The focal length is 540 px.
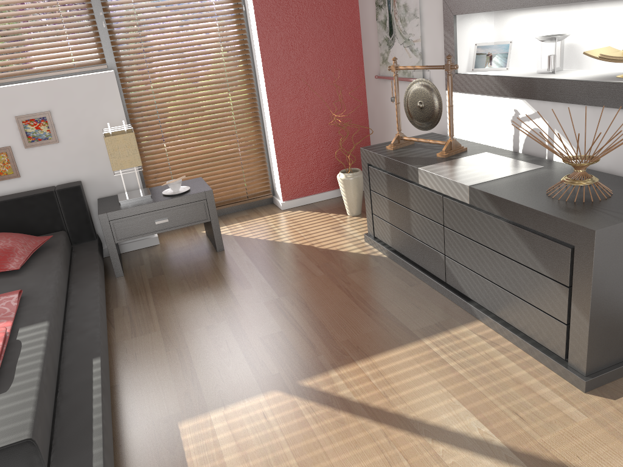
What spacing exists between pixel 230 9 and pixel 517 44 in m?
2.04

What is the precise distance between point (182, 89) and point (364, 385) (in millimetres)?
2658

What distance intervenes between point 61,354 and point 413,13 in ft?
8.92

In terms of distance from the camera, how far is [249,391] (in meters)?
2.15

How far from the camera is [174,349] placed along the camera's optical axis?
98.8 inches

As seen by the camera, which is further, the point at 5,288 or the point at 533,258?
the point at 5,288

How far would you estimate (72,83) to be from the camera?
133 inches

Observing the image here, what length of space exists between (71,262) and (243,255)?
3.35 feet

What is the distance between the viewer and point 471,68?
122 inches

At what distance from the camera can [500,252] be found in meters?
2.19

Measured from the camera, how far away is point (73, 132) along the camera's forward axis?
11.3 ft

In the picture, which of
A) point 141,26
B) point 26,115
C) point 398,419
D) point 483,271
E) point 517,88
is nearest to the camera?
point 398,419

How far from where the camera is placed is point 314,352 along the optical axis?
2.34 metres

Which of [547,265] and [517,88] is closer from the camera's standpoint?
[547,265]

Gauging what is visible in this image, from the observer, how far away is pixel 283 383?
7.09 feet

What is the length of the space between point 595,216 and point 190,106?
2936 mm

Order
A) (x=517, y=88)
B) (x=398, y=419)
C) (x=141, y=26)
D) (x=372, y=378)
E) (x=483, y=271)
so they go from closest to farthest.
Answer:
(x=398, y=419)
(x=372, y=378)
(x=483, y=271)
(x=517, y=88)
(x=141, y=26)

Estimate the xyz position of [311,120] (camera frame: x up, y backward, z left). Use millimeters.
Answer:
(860, -4110, -2)

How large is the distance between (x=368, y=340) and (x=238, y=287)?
95 cm

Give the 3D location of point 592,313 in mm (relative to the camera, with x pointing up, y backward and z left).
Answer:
(-269, -1817, -946)

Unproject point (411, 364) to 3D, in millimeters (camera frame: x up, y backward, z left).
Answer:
(-529, -2178, -404)

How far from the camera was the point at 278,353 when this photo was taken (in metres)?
2.37

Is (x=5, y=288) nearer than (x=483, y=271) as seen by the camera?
No
